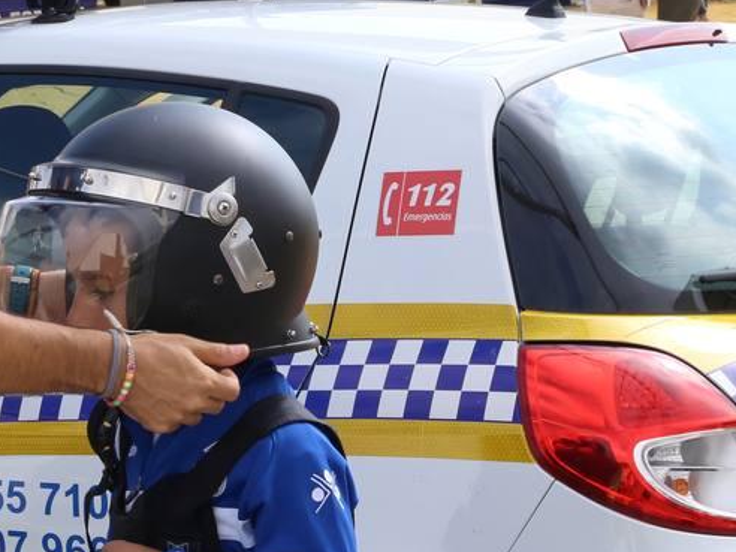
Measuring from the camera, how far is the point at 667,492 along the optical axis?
2995 millimetres

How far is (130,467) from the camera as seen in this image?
2.62 m

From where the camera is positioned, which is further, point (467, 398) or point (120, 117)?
point (467, 398)

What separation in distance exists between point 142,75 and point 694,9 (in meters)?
15.0

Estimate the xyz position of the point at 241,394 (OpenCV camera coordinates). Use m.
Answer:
(-0.16, 0.15, 2.48)

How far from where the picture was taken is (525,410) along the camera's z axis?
307cm

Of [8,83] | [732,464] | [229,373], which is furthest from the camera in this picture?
[8,83]

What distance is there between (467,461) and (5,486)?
0.92m

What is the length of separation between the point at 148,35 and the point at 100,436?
143cm

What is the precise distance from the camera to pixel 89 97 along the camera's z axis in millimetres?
3867

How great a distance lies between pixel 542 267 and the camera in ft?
10.4

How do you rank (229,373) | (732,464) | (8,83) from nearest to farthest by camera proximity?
(229,373)
(732,464)
(8,83)

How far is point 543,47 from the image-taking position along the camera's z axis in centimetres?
352

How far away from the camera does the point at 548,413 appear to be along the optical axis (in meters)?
3.05

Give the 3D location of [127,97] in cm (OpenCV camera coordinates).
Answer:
(-46, -34, 380)

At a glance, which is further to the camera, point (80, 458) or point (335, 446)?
point (80, 458)

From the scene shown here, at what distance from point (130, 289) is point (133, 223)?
0.26 ft

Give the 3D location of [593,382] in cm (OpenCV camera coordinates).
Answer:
(34, 16, 305)

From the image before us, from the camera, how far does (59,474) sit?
11.4ft

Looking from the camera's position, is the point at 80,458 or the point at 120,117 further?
the point at 80,458

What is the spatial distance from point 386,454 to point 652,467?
431mm

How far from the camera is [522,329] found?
3.14 meters

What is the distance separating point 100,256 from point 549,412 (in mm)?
909
